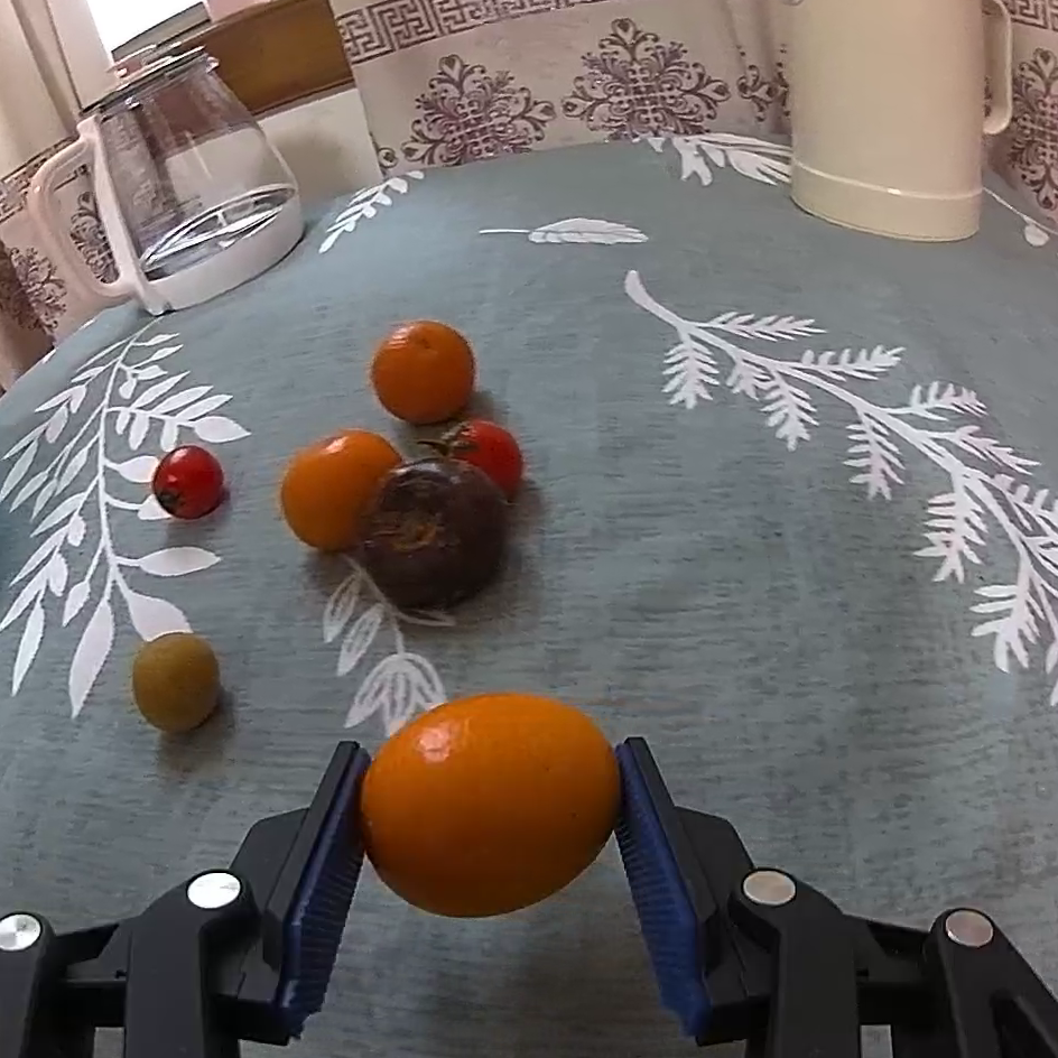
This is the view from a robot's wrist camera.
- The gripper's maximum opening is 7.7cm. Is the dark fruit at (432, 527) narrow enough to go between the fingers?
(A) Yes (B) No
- (A) Yes
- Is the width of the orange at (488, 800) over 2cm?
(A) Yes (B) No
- (A) Yes
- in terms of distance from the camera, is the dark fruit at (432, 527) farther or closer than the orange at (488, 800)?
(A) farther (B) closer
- (A) farther
